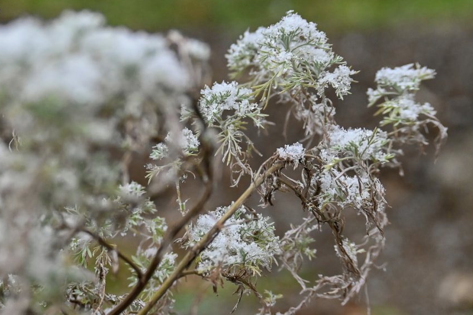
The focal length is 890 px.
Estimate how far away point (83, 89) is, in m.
0.22
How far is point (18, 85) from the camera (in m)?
0.23
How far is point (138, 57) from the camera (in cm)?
23.2
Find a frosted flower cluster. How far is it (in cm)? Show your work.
Location: (289, 58)
Edges: (231, 46), (355, 72)
Size in the image = sqrt((355 - 231)^2 + (72 - 46)^2) = 127 px
Physical size: about 4.7 cm
Distance from the camera = focal length * physical size / size in the image = 890 * 4.7 / 127 = 32.9 cm
